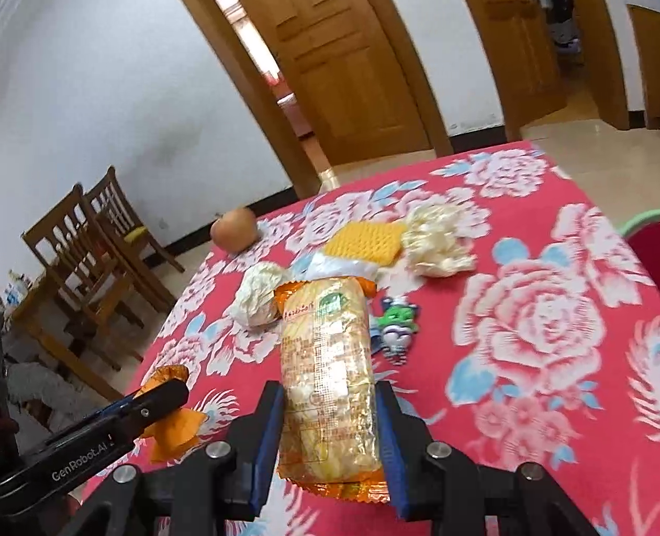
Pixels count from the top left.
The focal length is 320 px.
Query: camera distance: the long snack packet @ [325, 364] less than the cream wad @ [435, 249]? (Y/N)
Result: Y
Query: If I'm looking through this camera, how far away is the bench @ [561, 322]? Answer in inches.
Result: About 6.8 in
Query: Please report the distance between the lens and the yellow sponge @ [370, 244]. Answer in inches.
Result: About 12.3 in
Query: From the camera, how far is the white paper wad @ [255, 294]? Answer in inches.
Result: About 11.3 in
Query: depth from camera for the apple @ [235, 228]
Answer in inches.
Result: About 17.5 in
